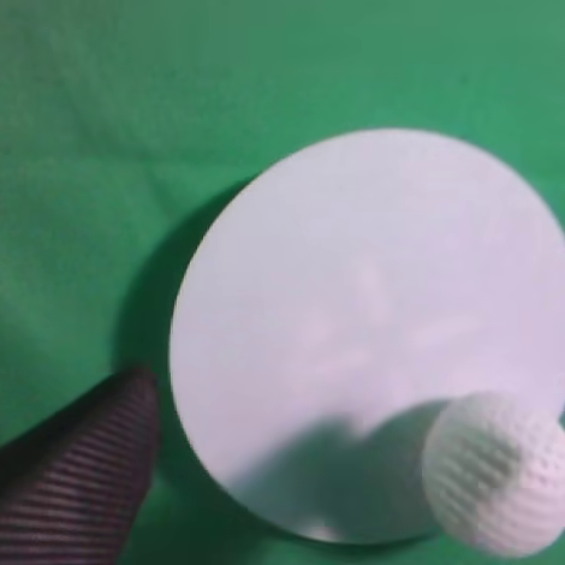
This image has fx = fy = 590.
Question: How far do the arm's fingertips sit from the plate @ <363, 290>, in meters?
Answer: About 0.050 m.

